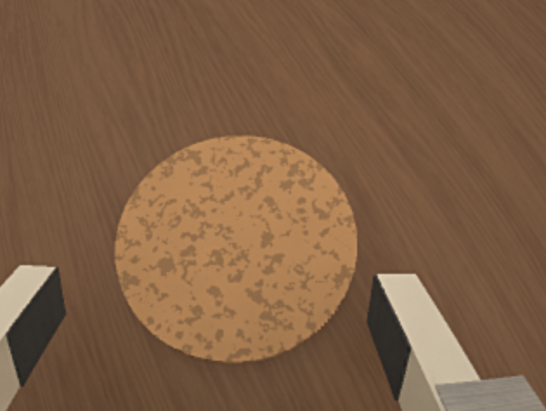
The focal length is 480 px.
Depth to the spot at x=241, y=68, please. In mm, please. 218 mm.
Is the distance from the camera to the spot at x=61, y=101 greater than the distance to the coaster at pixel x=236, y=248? yes
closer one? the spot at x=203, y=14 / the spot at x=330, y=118 Pretty sure it's the spot at x=330, y=118.
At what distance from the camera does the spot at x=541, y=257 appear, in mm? 173 mm.
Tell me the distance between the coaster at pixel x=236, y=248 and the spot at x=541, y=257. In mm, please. 121 mm or so.
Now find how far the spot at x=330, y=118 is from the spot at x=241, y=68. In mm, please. Estimated: 49 mm.
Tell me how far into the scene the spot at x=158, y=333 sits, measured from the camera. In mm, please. It's 160 mm away.
